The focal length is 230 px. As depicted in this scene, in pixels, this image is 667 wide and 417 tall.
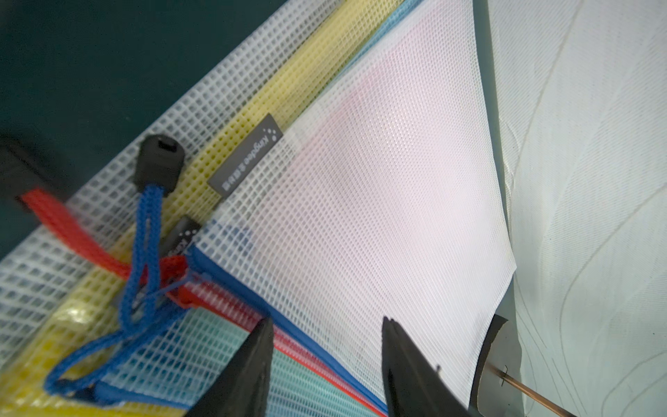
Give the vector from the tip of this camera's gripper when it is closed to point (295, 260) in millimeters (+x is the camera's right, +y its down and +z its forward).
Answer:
(-18, -24, 21)

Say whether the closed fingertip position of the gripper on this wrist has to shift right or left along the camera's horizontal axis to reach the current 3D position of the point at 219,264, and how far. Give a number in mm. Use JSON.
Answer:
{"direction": "left", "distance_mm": 46}

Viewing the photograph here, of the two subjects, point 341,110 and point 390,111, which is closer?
point 341,110

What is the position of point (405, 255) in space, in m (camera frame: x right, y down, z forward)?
(0.052, 0.034, 0.165)

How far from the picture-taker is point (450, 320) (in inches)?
8.76

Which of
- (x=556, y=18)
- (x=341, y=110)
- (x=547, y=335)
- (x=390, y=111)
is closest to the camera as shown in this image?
(x=341, y=110)

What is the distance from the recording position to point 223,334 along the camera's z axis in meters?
0.103

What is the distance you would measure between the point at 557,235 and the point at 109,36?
42.6cm

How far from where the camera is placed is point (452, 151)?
181 mm

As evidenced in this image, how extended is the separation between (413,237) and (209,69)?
150mm

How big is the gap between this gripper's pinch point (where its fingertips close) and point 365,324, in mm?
67

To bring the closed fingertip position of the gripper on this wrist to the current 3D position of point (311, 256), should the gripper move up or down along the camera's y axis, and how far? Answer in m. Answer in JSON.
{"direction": "up", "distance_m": 0.025}

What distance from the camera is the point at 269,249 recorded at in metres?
0.108

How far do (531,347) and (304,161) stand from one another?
0.591 m

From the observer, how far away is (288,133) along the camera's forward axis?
10.2cm

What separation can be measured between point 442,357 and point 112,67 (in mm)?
290

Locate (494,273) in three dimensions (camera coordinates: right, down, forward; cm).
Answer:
(19.8, 7.9, 28.4)

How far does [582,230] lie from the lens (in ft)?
0.888

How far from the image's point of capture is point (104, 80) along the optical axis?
0.072 metres

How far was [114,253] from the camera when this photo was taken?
7.8 centimetres

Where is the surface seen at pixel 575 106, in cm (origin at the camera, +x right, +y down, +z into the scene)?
(22.6, -8.5, 21.5)

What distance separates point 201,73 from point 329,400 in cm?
17.8

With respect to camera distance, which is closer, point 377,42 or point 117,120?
point 117,120

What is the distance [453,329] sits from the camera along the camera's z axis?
22.8 centimetres

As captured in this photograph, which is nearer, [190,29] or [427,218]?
[190,29]

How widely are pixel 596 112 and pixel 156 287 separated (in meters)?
0.340

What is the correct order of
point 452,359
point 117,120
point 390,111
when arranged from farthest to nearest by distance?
point 452,359, point 390,111, point 117,120
